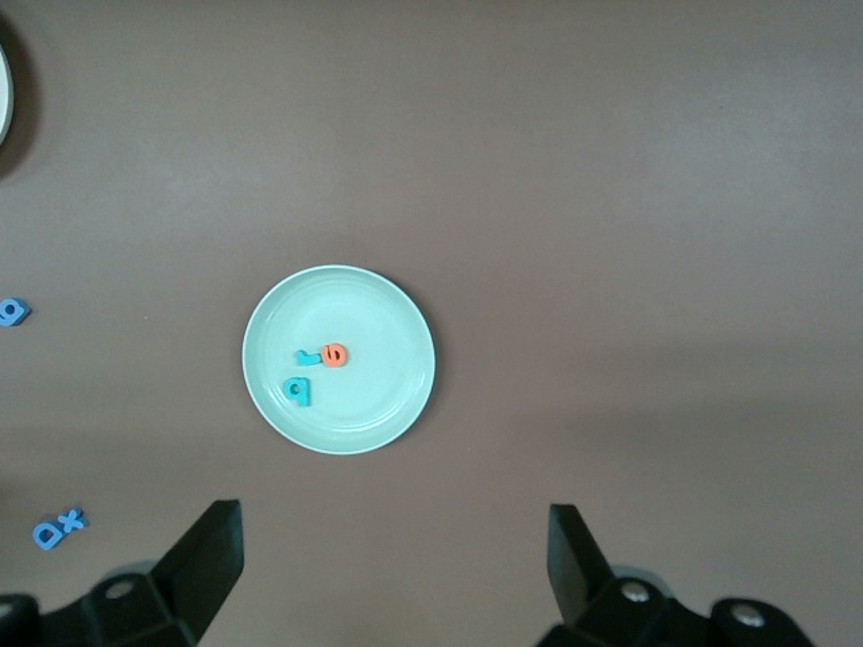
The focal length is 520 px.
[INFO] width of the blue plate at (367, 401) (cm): 19.8
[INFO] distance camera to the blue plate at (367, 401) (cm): 55.9
